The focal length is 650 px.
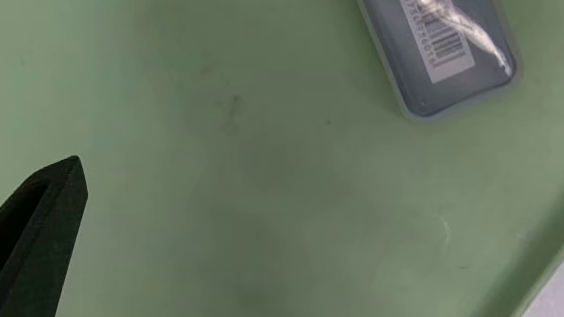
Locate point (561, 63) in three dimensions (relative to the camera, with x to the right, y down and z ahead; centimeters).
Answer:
(8.2, -2.8, 19.5)

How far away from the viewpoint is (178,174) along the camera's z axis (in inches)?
8.32

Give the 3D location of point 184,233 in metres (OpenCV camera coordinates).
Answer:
(-0.032, 0.025, 0.213)

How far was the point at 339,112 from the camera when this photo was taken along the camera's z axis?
20.3 centimetres

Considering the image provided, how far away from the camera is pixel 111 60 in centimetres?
20.9

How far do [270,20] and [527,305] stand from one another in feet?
0.390

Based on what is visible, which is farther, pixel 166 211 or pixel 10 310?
pixel 166 211

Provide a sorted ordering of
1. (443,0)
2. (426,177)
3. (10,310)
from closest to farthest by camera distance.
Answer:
1. (10,310)
2. (443,0)
3. (426,177)

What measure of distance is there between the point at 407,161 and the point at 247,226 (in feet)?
0.181

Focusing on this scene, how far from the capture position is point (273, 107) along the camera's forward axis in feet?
0.673

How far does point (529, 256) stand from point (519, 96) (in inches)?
1.96

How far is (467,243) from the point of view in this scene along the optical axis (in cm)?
20.4

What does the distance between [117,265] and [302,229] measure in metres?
0.064

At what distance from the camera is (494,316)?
8.03 inches

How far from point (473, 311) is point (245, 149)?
0.294ft

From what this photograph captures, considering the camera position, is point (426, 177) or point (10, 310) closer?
point (10, 310)

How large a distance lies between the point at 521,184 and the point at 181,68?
112mm

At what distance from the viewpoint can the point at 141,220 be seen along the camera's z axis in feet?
0.704

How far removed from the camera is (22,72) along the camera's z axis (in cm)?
21.3

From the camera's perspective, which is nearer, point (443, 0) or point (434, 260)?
point (443, 0)

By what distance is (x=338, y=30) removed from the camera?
0.200 meters

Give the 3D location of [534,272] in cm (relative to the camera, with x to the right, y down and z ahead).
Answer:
(7.9, 3.6, 20.1)

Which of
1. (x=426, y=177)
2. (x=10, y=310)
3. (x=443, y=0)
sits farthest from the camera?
(x=426, y=177)
